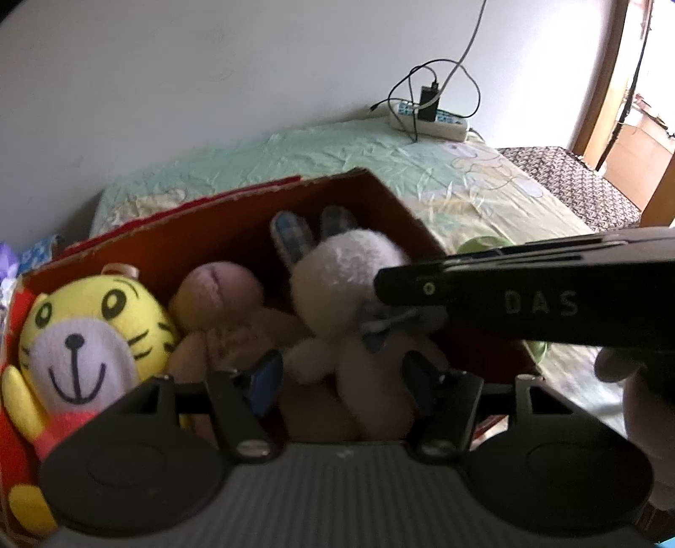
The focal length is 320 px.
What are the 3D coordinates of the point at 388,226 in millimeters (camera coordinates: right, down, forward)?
(28, -37, 211)

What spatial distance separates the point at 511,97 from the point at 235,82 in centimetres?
76.2

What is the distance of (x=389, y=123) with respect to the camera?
0.573m

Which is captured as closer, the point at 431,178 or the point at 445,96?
the point at 431,178

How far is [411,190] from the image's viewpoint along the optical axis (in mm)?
429

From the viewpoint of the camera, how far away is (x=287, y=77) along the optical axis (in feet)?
1.547

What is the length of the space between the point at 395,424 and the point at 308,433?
1.76 inches

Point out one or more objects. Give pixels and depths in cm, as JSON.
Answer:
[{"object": "tan bear plush", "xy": [220, 304], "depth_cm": 17.3}, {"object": "yellow tiger plush", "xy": [97, 321], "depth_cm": 12.7}, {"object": "white bunny plush", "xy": [338, 270], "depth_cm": 15.4}, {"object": "red cardboard box", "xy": [236, 228], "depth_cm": 20.6}]

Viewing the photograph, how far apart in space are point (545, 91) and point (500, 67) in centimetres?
28.4

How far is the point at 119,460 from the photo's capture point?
4.4 centimetres

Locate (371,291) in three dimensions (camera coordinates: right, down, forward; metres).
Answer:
(0.011, 0.005, 0.150)

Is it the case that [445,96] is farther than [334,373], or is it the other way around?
[445,96]

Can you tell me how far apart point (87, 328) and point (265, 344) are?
0.104 meters

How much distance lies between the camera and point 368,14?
0.426 meters

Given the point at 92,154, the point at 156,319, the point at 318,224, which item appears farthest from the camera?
the point at 92,154

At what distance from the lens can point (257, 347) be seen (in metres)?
0.166

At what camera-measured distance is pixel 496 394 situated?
8.6 cm

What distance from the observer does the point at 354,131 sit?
0.551m
